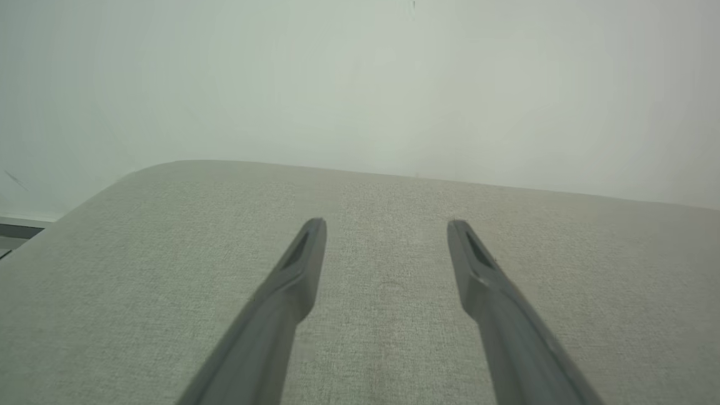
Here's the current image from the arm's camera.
### Which is nearer to us in this shot, the surface at <541, 249> or the surface at <381, 388>?
(A) the surface at <381, 388>
(B) the surface at <541, 249>
A

### Range to the surface at <164, 270>?
(A) 18.3 inches
(B) 10.1 inches
(C) 5.6 inches
B

### i need the depth for the surface at <197, 109>
(A) 6.4 inches
(B) 24.1 inches
(C) 12.4 inches
(D) 46.9 inches
B

### How do the surface at <168, 84> and the surface at <49, 261> compare, which is closer to the camera?
(A) the surface at <168, 84>
(B) the surface at <49, 261>
B

### What is the distance between the surface at <381, 388> and the surface at <164, 270>, measured point to point?
(A) 8.0 inches
(B) 3.9 inches
A

### distance from the surface at <168, 84> to the surface at <49, 261>?
(A) 31.6 inches
(B) 9.2 inches
(C) 17.1 inches
C

### The surface at <197, 109> and the surface at <541, 249>: distance?
(A) 7.9 inches
(B) 14.1 inches
(C) 25.2 inches
(D) 44.9 inches
C

